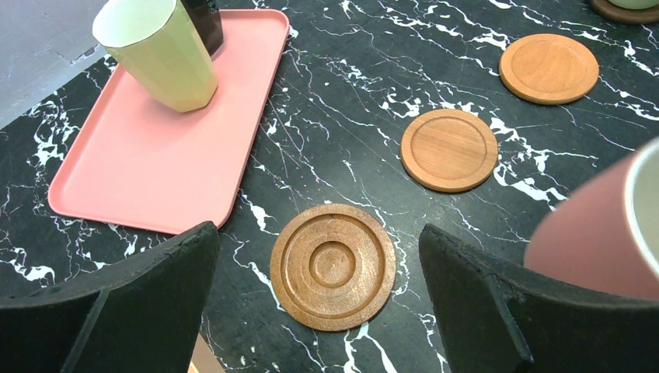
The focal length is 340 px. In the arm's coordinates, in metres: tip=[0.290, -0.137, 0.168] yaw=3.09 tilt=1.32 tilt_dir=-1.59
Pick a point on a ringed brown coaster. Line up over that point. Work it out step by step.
Ringed brown coaster: pixel (332, 266)
Where the gripper would land: (345, 286)
Offset right in the picture ≈ -0.011 m
Offset up in the picture ≈ 0.017 m
Picture right, in the arm's axes = (cos(yaw), sin(yaw)) = (cos(3.09), sin(3.09)) = (-0.999, 0.052)
Picture up, in the arm's axes = (-sin(yaw), cos(yaw)) = (-0.052, -0.999)
Move = offset right · picture right + offset up · picture up = -0.011 · (-0.999, 0.052) + 0.017 · (-0.052, -0.999) = (0.010, -0.018) m
Goal = tip + move = (0.290, -0.137) + (0.010, -0.018) = (0.300, -0.155) m
Distance to move = √(0.010² + (-0.018)²) = 0.021 m
Already lined up (within 0.02 m)? 0.021 ≥ 0.02, so no
